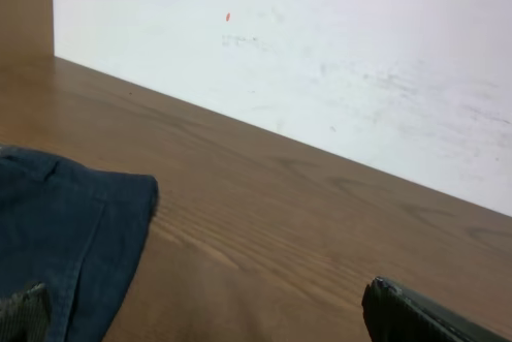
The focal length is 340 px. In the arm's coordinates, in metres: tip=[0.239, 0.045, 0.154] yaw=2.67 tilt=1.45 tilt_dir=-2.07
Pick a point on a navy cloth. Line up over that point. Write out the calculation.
Navy cloth: at (2, 219)
Where the gripper would land: below the picture
Error right in the picture: about -0.150 m
Error up in the picture: about 0.165 m
Picture right, in the arm's axes = (cos(yaw), sin(yaw)) = (cos(2.67), sin(2.67)) = (-0.891, 0.454)
Picture up, in the arm's axes = (-sin(yaw), cos(yaw)) = (-0.454, -0.891)
Move = error right * picture right + error up * picture up = -0.150 * (-0.891, 0.454) + 0.165 * (-0.454, -0.891) = (0.059, -0.215) m
New position = tip + move = (0.239, 0.045) + (0.059, -0.215) = (0.298, -0.170) m
Distance to move = sqrt(0.059^2 + (-0.215)^2) = 0.223 m
Lined up before the move (within 0.02 m)? 0.223 >= 0.02, so no
